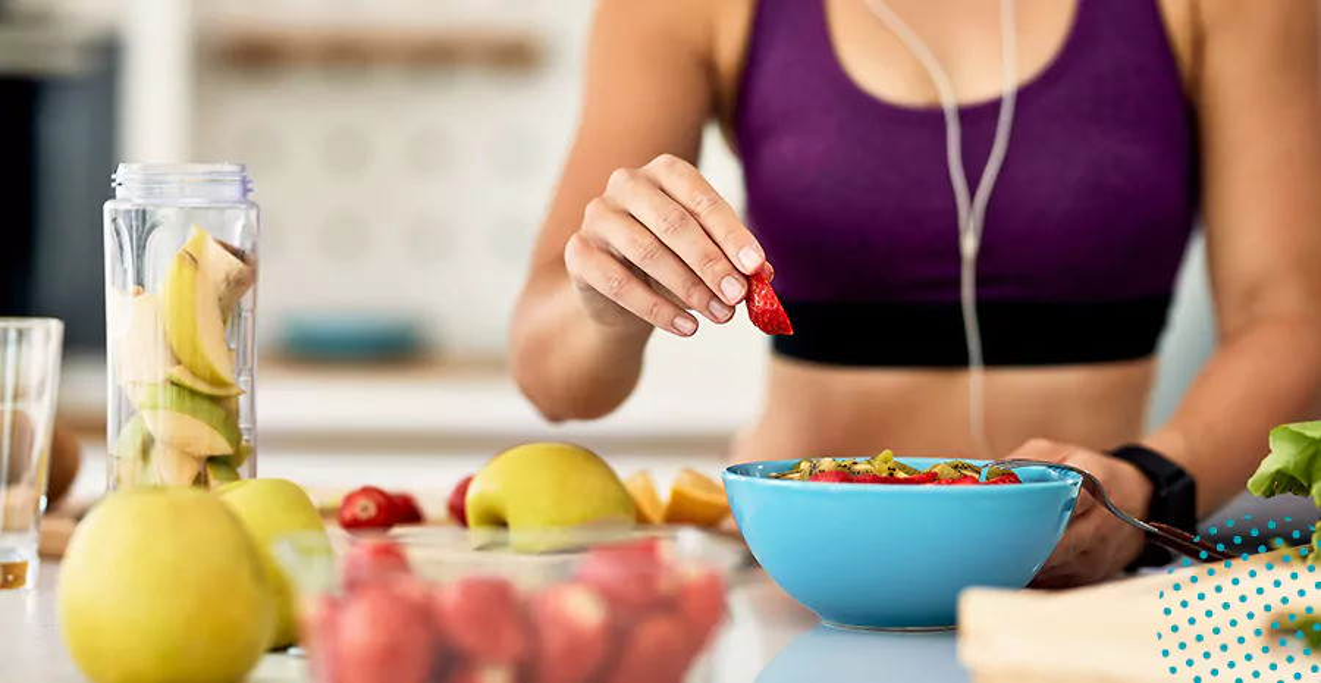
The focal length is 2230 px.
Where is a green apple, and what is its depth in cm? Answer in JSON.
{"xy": [267, 528], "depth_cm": 97.5}
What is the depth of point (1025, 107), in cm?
158.7
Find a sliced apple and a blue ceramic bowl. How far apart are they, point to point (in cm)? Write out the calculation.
Sliced apple: at (197, 315), depth ≈ 107.1 cm
Blue ceramic bowl: at (897, 541), depth ≈ 98.0 cm
Offset across the image ≈ 34.2 cm
Depth offset = 107.1 - 98.0 = 9.1 cm
Total distance = sqrt(offset across the image^2 + depth offset^2) = sqrt(34.2^2 + 9.1^2) = 35.4 cm
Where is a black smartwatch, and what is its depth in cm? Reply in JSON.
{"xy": [1163, 498], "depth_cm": 117.4}
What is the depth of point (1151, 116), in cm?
158.4
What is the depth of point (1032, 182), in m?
1.58
